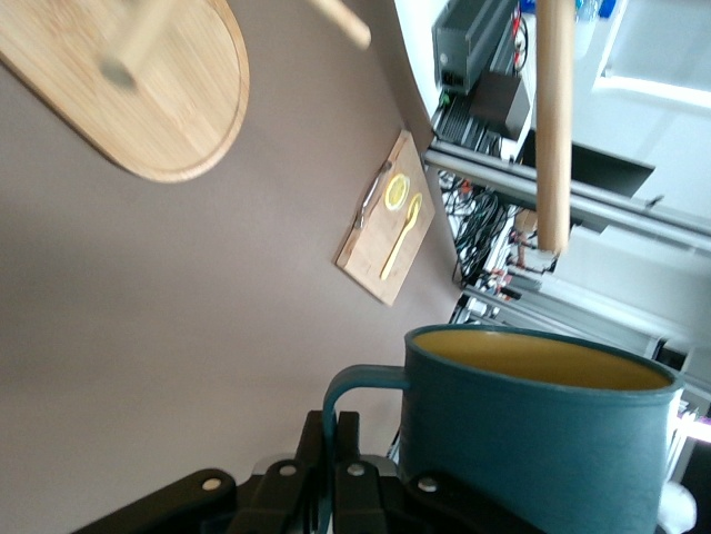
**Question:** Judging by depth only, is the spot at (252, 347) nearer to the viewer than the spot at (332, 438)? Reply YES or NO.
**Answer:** NO

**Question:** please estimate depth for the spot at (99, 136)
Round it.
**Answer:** 0.26 metres

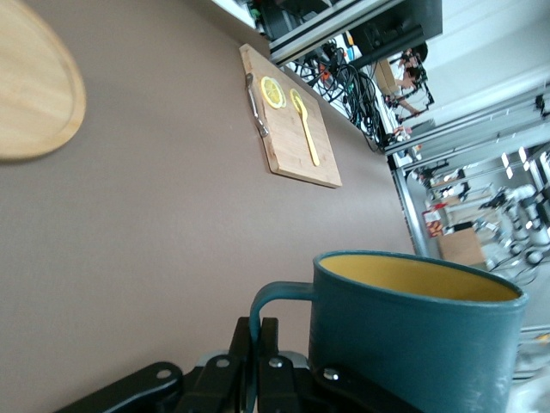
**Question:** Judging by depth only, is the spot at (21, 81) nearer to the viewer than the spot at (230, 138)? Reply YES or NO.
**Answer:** YES

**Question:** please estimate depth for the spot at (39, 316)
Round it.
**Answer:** 0.21 metres

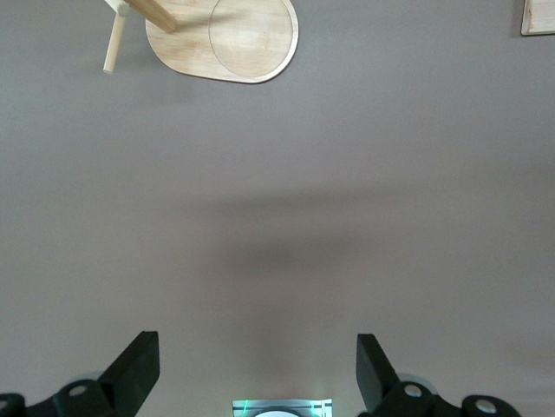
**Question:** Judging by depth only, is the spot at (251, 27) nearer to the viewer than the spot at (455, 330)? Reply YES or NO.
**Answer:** YES

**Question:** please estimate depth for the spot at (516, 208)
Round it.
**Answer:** 0.53 metres

